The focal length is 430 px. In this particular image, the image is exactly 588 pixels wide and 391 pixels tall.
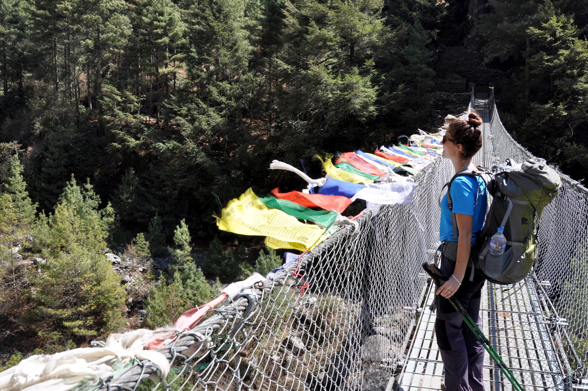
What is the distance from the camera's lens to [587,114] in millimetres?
15810

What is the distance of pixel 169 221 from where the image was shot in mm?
21649

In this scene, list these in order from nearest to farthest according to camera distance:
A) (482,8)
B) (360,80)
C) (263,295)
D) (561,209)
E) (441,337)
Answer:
(263,295), (441,337), (561,209), (360,80), (482,8)

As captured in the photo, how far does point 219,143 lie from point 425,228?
1773cm

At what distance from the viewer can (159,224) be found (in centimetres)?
2069

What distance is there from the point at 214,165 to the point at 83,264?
678 centimetres

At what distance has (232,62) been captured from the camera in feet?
67.2

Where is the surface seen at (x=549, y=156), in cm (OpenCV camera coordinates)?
(1022, -158, 1720)

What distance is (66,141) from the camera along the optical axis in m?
24.9

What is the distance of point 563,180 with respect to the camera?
12.2 ft

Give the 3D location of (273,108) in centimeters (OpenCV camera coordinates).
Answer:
(-98, -420, 2036)

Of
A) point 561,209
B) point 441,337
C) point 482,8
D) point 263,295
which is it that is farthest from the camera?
point 482,8

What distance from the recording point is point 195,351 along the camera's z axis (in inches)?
37.5

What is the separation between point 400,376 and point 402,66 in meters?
18.0

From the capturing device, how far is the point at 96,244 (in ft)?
62.3

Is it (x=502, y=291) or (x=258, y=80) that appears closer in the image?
(x=502, y=291)

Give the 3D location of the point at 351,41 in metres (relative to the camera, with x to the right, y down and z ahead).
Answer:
(2.33, -6.25, 17.23)

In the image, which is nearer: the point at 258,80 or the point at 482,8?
the point at 258,80

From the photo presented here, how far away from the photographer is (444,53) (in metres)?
26.5

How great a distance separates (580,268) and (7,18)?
39.9m

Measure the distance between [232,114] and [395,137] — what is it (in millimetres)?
7749

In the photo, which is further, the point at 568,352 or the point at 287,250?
the point at 287,250

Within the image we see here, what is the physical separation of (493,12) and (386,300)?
25477mm
